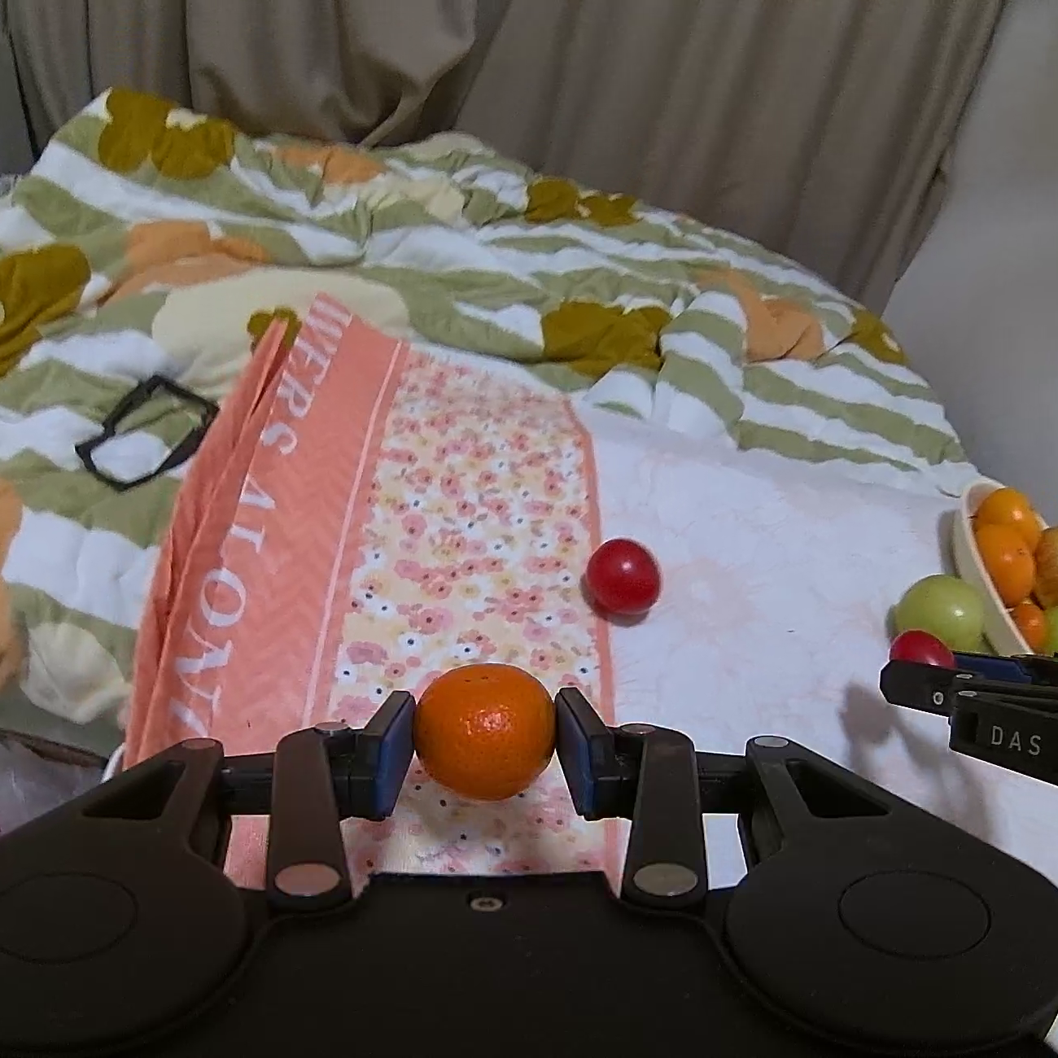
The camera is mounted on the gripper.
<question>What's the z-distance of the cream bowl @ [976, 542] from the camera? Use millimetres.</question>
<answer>308 mm</answer>
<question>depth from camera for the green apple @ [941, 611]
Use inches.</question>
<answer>9.9 in</answer>
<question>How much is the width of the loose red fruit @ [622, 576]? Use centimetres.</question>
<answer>3.3 cm</answer>
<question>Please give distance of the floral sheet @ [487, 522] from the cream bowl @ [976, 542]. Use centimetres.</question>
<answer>32.7 cm</answer>
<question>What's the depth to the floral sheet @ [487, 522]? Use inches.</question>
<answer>10.9 in</answer>
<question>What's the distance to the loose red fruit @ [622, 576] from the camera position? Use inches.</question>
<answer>9.7 in</answer>
